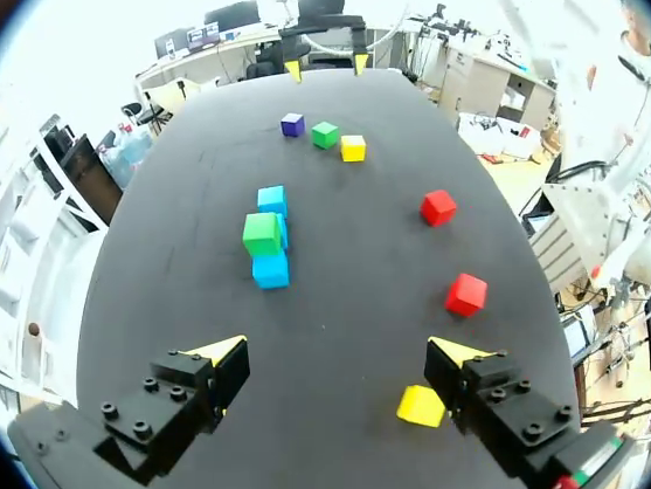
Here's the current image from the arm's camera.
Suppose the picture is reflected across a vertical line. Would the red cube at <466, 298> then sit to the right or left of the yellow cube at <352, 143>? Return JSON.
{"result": "left"}
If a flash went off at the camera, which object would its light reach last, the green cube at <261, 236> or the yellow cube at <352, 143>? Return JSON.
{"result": "the yellow cube"}
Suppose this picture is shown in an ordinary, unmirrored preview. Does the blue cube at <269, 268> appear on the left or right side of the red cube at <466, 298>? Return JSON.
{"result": "left"}
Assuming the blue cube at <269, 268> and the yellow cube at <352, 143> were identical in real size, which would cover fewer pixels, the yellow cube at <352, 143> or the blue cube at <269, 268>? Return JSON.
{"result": "the yellow cube"}
